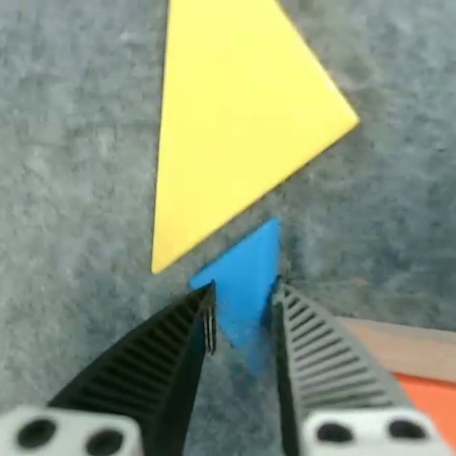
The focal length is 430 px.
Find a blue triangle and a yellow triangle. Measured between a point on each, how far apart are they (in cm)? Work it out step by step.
Blue triangle: pixel (245, 273), depth ~ 12.2 cm
Yellow triangle: pixel (254, 106), depth ~ 10.7 cm
Difference across the image ~ 4.3 cm
Depth difference = 12.2 - 10.7 = 1.5 cm
Total distance = sqrt(difference across the image**2 + depth difference**2) = sqrt(4.3**2 + 1.5**2) = 4.6 cm
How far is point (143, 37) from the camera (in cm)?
11.5
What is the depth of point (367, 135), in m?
0.109
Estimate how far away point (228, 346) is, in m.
0.135
